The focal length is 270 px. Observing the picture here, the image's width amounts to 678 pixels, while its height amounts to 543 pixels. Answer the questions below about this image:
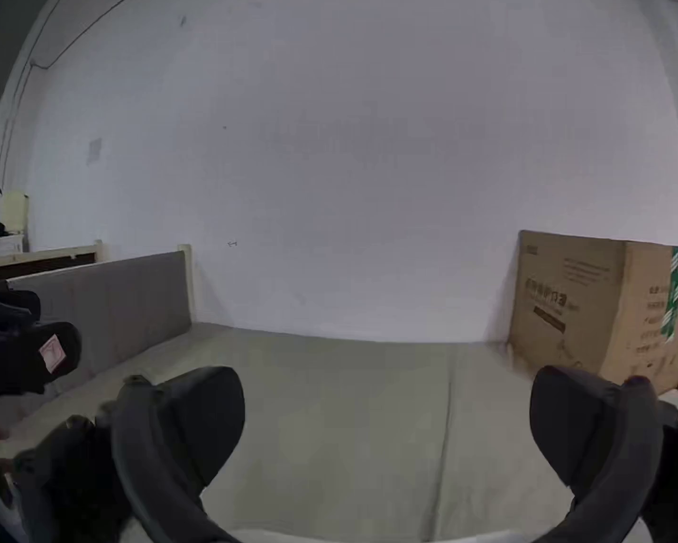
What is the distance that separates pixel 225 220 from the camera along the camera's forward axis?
1.17m

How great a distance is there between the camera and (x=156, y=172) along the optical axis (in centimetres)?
121.5

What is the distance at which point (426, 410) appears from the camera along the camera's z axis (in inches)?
25.34

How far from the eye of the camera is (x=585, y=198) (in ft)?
2.72

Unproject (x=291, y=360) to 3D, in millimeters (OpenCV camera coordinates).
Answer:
(-178, 323, 950)

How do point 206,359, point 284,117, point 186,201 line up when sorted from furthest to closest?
point 186,201 → point 284,117 → point 206,359

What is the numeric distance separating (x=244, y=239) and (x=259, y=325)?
15.59 inches

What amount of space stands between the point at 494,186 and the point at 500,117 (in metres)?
0.31

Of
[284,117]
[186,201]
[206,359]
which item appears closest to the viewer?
[206,359]

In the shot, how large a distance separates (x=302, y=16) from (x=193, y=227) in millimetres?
1172

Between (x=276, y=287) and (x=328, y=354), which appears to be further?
(x=276, y=287)

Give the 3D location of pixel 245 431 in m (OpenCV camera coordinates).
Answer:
(-0.238, 0.387, 0.567)

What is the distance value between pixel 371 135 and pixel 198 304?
1.15 metres

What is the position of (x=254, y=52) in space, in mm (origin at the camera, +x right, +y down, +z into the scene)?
(-471, -1046, 1000)

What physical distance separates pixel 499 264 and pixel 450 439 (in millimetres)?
746

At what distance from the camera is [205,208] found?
1181mm

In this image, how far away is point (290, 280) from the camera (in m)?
1.16

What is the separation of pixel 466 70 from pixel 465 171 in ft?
1.54

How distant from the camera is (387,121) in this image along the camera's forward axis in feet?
3.14

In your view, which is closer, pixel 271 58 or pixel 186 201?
pixel 271 58

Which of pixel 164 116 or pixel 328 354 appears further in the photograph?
pixel 164 116

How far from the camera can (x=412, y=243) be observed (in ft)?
3.38

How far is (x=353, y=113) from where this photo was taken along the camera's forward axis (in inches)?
38.43
